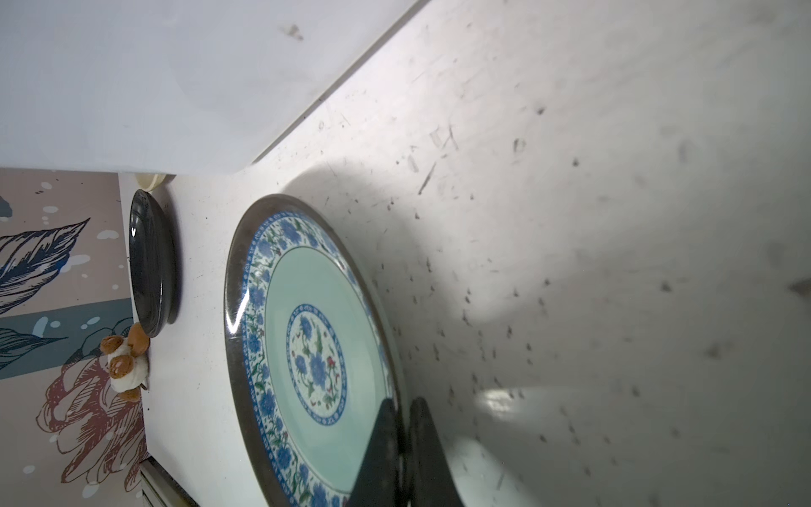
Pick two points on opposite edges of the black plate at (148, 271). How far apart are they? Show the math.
Real size ≈ 13.6 cm
Edges: (148, 193), (156, 334)
Size in the image = √((156 − 148)² + (334 − 193)²) = 141 px
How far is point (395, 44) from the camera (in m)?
0.104
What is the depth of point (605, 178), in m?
0.069
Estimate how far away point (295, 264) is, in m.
0.137
